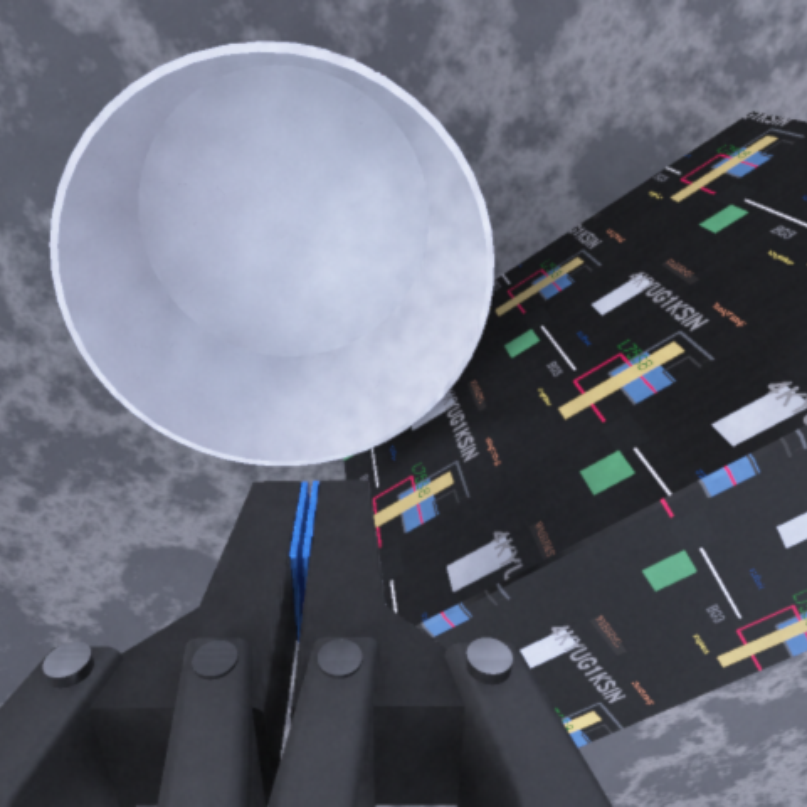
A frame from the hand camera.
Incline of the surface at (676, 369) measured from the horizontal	90 degrees
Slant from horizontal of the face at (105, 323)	88 degrees
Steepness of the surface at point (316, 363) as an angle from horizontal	77 degrees
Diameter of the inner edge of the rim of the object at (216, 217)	10.4 cm
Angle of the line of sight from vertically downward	32 degrees
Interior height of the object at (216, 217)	5.7 cm
